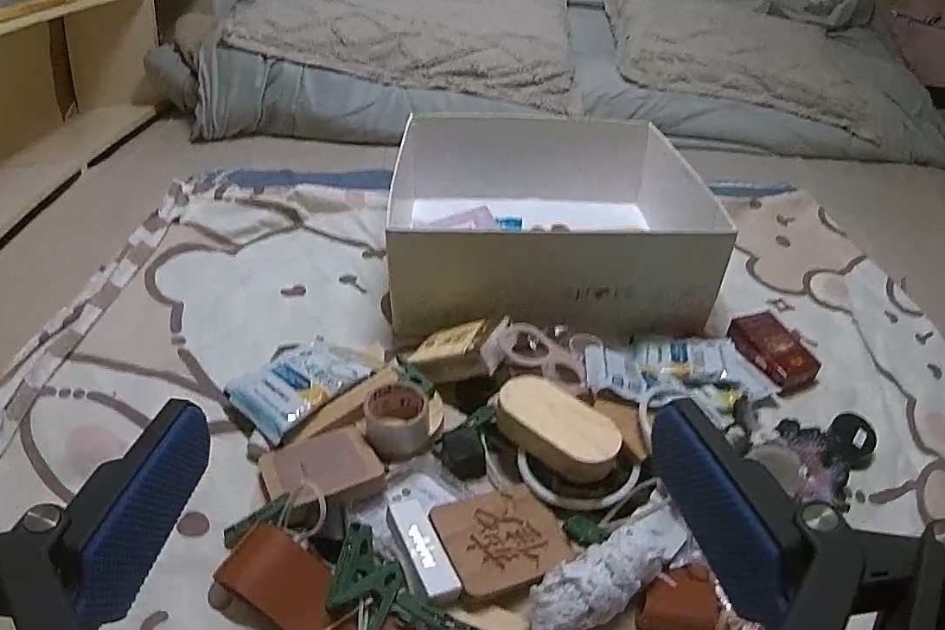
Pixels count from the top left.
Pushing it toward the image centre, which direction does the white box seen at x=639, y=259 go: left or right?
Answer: left
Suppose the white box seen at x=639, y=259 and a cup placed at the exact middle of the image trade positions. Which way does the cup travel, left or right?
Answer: right
